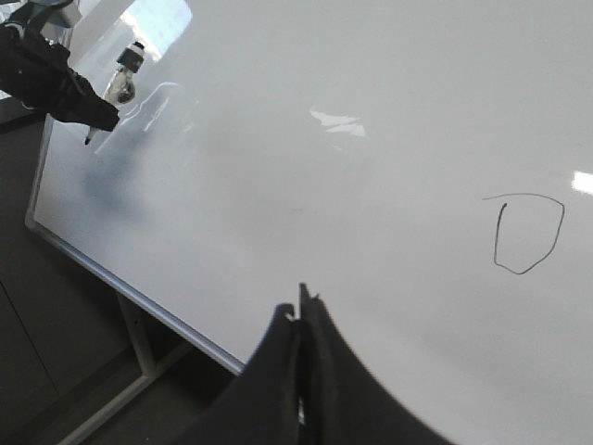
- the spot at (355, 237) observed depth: 45.6 centimetres.
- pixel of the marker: (121, 78)
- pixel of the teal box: Not in view.
